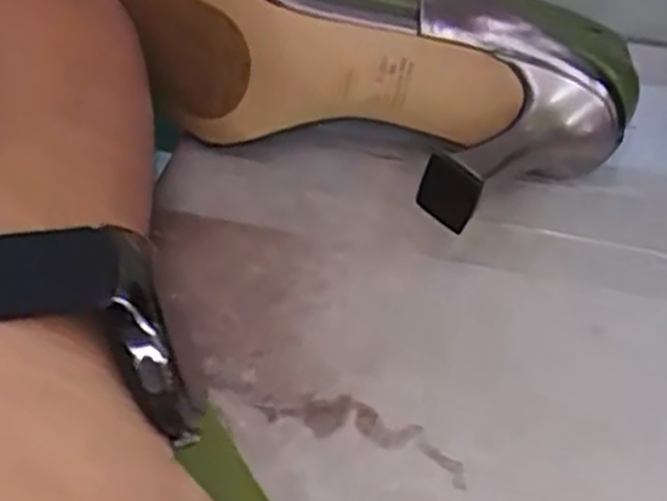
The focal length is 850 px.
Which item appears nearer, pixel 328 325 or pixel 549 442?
pixel 549 442

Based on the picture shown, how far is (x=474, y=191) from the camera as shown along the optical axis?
0.28 meters

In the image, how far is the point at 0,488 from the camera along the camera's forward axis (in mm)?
153

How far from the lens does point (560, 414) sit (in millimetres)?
278

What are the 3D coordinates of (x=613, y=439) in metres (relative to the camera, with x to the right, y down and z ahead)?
(0.090, 0.061, 0.267)

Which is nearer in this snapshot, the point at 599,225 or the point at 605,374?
the point at 605,374

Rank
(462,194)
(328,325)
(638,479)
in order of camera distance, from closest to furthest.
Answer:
(638,479) < (462,194) < (328,325)

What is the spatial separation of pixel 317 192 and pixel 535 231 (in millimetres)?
93

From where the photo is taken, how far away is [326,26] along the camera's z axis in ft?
1.04

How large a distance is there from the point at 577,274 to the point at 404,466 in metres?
0.10

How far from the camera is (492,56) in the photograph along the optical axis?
0.33 m

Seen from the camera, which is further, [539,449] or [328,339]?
[328,339]

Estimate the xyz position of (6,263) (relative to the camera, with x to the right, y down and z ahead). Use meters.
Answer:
(-0.068, 0.003, 0.183)

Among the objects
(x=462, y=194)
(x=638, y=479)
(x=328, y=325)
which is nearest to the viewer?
(x=638, y=479)

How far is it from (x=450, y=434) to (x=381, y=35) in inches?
5.96

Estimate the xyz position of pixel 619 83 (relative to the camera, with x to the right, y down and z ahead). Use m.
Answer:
(0.113, -0.066, 0.332)

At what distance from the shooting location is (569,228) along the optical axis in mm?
336

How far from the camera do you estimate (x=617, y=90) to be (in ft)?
1.08

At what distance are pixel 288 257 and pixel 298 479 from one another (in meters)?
0.10

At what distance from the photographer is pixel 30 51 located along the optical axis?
0.854 ft

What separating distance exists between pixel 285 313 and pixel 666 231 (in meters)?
0.15

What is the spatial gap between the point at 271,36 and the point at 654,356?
7.18 inches

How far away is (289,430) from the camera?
28.2cm
